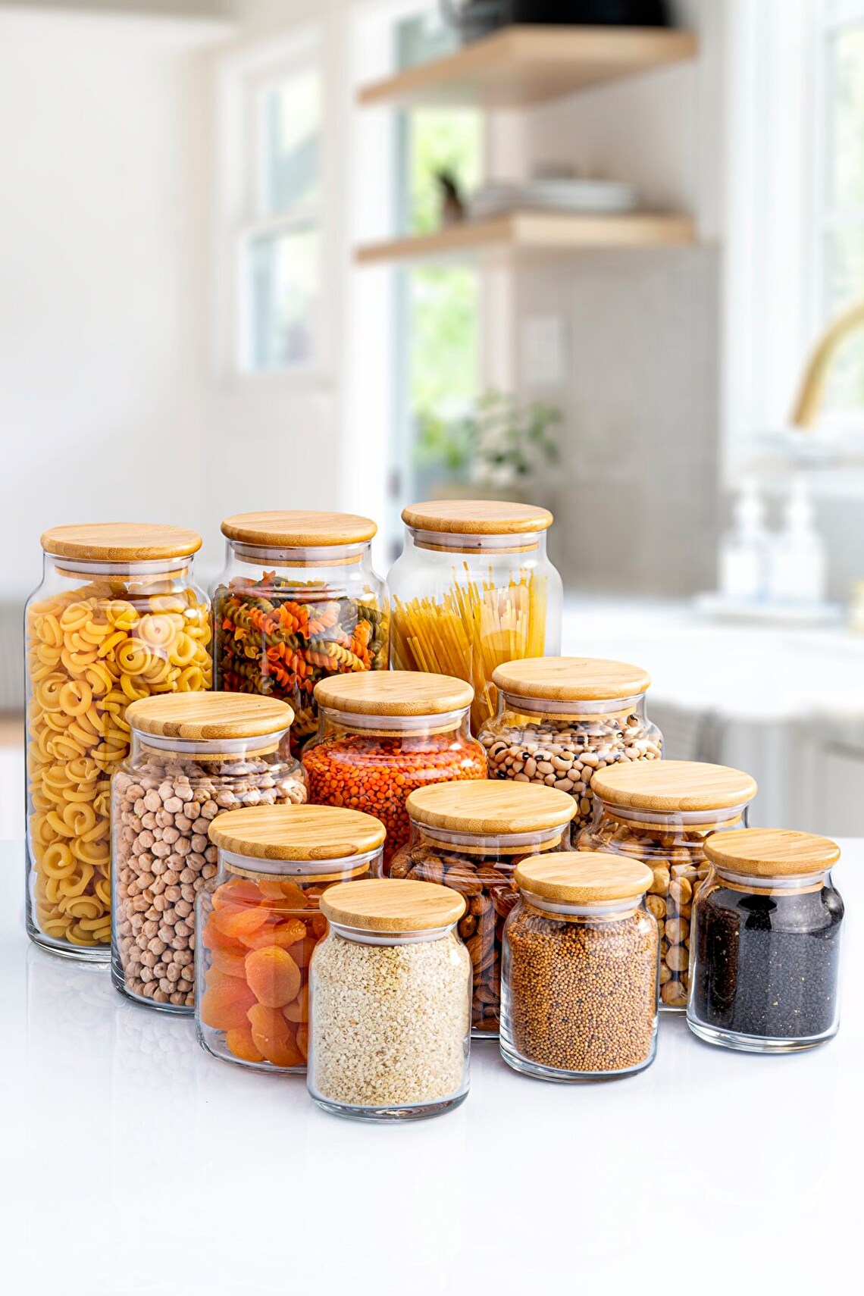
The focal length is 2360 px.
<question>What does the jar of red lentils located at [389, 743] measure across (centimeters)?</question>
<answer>Around 10.0 centimeters, I'd say.</answer>
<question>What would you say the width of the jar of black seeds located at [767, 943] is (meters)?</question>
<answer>About 0.078 meters across.</answer>
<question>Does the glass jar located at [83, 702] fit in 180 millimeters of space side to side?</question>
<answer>yes</answer>
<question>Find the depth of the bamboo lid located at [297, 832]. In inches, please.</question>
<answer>It's about 49.0 inches away.</answer>
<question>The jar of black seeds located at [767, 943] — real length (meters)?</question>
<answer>It comes to about 0.119 meters.</answer>
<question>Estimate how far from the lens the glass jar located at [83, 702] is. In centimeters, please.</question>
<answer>Close to 137.5 centimeters.</answer>
